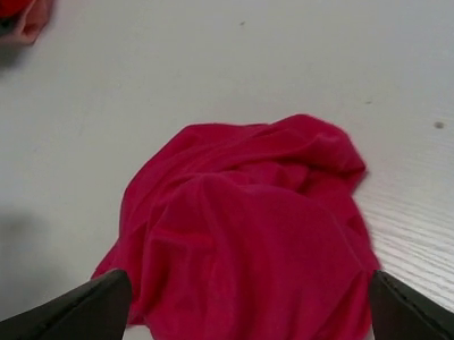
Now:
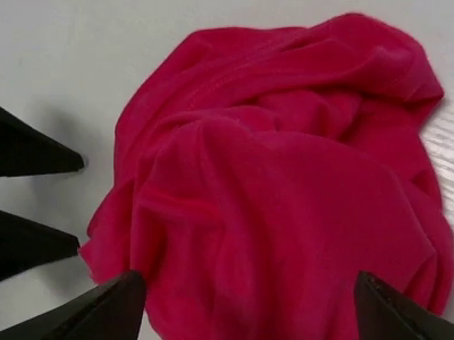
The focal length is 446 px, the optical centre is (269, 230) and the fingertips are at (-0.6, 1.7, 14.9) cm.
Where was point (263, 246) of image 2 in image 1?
[244, 263]
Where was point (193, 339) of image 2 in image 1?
out of view
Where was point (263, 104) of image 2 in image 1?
[242, 170]
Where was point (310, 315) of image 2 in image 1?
[277, 317]
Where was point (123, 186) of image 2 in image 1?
[137, 228]
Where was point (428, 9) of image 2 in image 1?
[352, 113]
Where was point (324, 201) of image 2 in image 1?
[286, 230]
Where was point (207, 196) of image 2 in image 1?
[204, 228]
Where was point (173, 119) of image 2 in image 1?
[178, 179]
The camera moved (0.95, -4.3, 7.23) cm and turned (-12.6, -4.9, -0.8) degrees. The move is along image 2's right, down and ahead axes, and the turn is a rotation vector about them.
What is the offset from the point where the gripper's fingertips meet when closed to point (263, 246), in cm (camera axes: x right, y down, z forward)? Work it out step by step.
Match in image 1: (244, 263)
Lens distortion: small
With the camera's turn undone = (244, 263) rotated by (12.6, 4.9, 0.8) degrees = (283, 164)
Shift in y = 164 - 246 = -82 px
Pixels from centre = 164 - 230 = -66 px
Depth = (focal length · move down - pixels from centre · move ahead) / shift = (446 · (-4.3) - (-66) · 7.23) / (-82) = (-1917.8 - (-477.18)) / (-82) = -1440.62 / (-82) = 17.6 cm
Right of the camera = (x - centre x) · depth / focal length = (263 - 269) · 17.6 / 446 = -0.2 cm
Down from the camera = (y - centre y) · depth / focal length = (246 - 230) · 17.6 / 446 = 0.6 cm
From the fingertips = (right, down, depth) - fingertips = (-0.2, 0.6, 17.6) - (-0.6, 1.7, 14.9) = (0.4, -1.1, 2.7) cm
If I closed now, would that point be between the fingertips? no
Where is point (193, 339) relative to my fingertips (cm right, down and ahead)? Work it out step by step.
Match in image 1: out of view, so can't triangulate
Depth ≈ 19.8 cm
Right of the camera = (x - centre x) · depth / focal length = (193 - 269) · 19.8 / 446 = -3.4 cm
Down from the camera = (y - centre y) · depth / focal length = (339 - 230) · 19.8 / 446 = 4.8 cm
From the fingertips = (right, down, depth) - fingertips = (-3.4, 4.8, 19.8) - (-0.6, 1.7, 14.9) = (-2.8, 3.1, 4.9) cm
If I closed now, would that point be between the fingertips? no
